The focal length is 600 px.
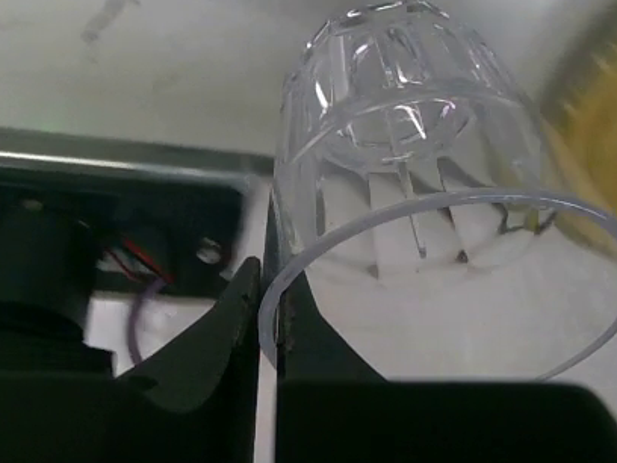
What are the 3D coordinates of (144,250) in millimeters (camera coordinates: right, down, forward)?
(-89, 10, 322)

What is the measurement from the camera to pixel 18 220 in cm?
26.3

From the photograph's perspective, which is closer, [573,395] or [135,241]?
[573,395]

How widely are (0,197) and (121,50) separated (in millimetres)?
100

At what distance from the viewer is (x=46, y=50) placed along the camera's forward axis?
0.727ft

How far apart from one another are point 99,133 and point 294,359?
20.7cm

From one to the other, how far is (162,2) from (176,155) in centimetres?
7.9

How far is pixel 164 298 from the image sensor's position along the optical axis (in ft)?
1.22

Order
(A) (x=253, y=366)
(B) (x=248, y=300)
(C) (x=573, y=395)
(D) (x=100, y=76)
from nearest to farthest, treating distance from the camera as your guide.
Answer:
1. (C) (x=573, y=395)
2. (A) (x=253, y=366)
3. (B) (x=248, y=300)
4. (D) (x=100, y=76)

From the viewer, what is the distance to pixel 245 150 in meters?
0.27

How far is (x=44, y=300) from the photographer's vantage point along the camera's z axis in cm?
24.7

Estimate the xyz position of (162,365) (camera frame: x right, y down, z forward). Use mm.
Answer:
(-20, 18, 80)

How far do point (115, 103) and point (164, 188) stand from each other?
0.164ft

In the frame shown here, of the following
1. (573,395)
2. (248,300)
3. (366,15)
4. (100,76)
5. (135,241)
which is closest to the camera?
(573,395)

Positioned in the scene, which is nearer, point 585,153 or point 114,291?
point 585,153

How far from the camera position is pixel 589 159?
268mm

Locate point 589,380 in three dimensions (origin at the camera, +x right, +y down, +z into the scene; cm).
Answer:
(24.1, 12.8, 52.0)

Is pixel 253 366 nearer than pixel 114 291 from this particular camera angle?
Yes

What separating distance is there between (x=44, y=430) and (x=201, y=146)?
244 mm

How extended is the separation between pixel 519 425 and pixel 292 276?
3.37 inches

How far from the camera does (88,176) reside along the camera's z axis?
0.27m

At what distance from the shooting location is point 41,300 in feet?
0.81

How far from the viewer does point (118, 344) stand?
1.383 feet
